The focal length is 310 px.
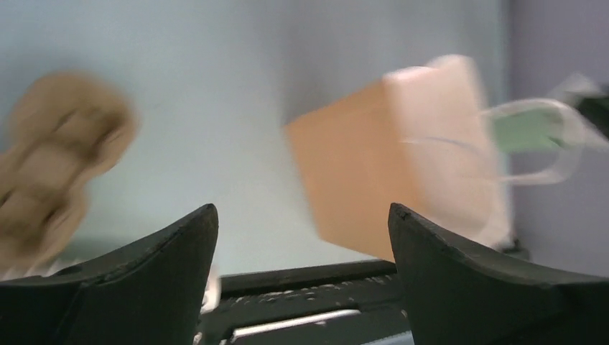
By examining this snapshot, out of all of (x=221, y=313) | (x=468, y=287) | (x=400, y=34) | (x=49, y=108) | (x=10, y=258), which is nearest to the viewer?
(x=468, y=287)

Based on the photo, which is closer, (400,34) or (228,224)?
(228,224)

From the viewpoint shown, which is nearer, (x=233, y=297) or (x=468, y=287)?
(x=468, y=287)

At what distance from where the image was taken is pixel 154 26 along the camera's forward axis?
44.3cm

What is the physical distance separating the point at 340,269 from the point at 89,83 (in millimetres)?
467

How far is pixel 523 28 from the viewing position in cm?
82.7

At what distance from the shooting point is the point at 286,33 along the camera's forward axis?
53.3 centimetres

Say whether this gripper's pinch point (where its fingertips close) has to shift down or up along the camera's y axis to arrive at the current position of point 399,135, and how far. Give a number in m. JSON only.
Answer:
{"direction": "up", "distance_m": 0.056}

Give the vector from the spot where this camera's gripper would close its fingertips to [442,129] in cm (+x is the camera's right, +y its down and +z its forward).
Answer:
(14.3, -6.3, 16.9)

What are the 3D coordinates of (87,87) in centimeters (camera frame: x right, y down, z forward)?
(-24.8, -9.8, 34.6)

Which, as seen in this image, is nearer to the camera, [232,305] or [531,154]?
[232,305]

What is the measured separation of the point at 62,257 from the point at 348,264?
429mm

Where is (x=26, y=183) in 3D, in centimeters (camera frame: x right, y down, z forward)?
(-31.8, 1.1, 34.7)

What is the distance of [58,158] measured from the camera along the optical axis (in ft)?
1.089

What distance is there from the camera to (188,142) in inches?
17.97

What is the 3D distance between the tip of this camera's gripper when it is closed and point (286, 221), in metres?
0.376

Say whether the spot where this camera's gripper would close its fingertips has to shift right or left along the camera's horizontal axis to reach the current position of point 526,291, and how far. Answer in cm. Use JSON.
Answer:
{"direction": "right", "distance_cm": 4.2}

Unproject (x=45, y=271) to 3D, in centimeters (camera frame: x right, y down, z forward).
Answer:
(-28.8, 10.8, 33.8)

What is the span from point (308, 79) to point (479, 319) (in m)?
0.518

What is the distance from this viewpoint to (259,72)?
508 mm

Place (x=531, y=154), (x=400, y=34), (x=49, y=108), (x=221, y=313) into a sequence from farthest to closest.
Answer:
(x=531, y=154) > (x=400, y=34) > (x=221, y=313) > (x=49, y=108)

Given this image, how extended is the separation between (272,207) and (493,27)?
2.424 feet

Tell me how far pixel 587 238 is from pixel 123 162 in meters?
0.954

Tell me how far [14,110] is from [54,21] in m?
0.151

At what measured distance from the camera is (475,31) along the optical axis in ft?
2.462

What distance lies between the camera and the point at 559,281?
2.12 inches

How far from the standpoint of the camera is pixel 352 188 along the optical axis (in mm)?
404
